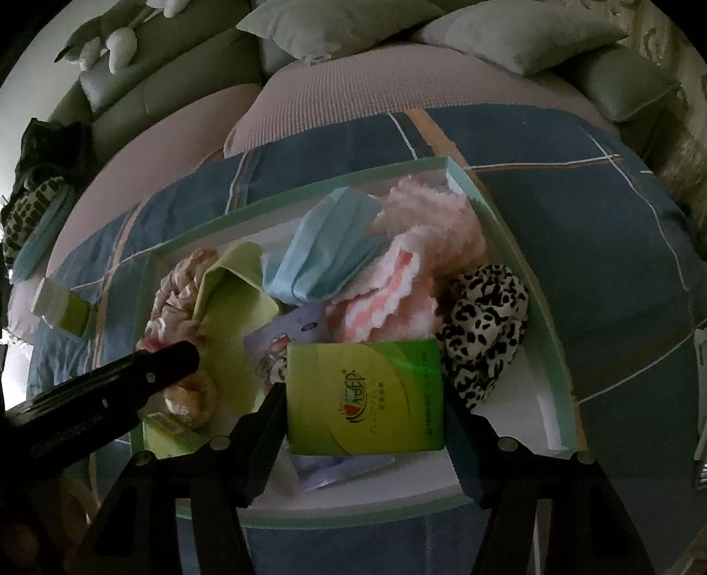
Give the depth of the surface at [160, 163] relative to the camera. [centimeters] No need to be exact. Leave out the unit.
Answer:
43
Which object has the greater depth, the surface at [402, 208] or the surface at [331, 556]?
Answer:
surface at [402, 208]
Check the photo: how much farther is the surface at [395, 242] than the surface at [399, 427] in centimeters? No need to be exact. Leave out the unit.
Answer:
3
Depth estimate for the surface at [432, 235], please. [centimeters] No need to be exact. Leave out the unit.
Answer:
12
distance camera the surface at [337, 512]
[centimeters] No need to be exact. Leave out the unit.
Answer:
12
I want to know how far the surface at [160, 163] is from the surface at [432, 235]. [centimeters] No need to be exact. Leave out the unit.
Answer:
57
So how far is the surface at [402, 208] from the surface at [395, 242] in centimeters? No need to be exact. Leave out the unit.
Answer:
10
